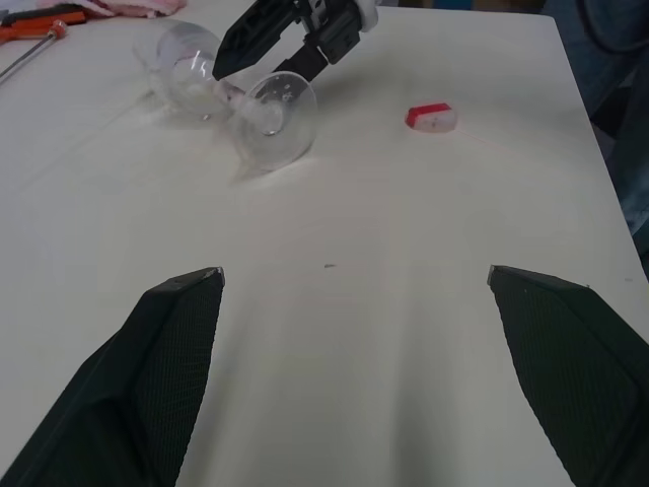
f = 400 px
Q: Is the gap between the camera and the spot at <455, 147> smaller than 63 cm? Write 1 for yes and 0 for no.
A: 1
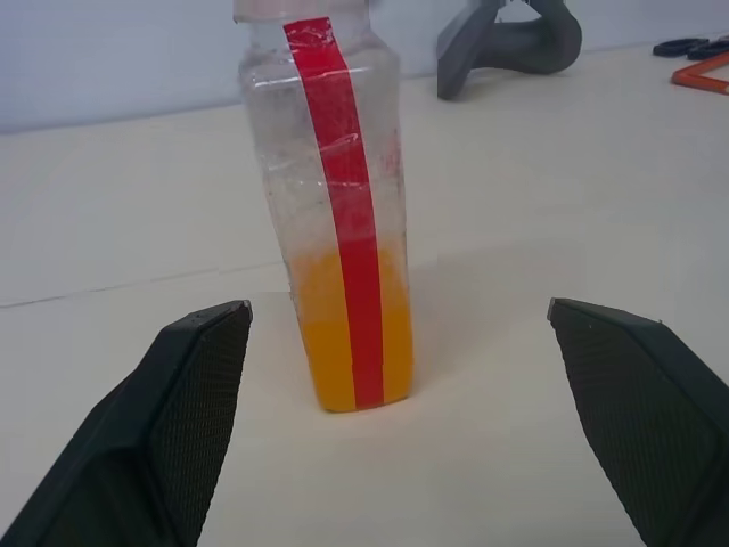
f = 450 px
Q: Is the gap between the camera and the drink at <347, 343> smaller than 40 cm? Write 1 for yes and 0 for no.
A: 1
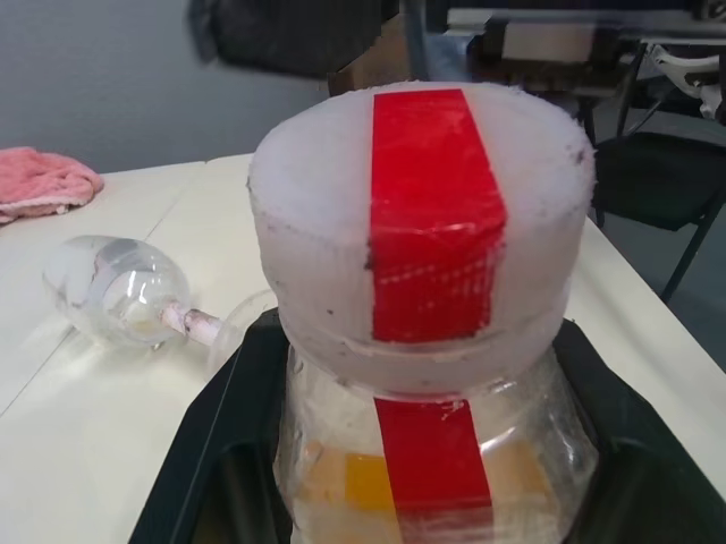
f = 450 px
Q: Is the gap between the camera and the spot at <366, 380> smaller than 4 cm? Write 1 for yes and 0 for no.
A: 0
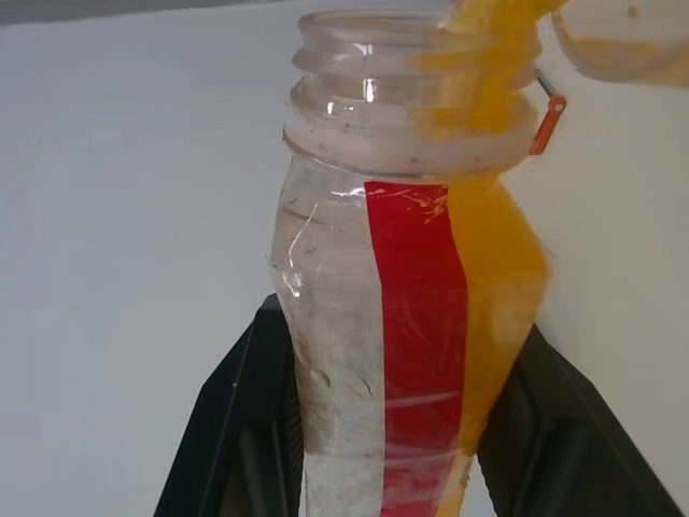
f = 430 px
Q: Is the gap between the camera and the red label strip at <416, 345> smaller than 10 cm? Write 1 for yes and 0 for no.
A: 1
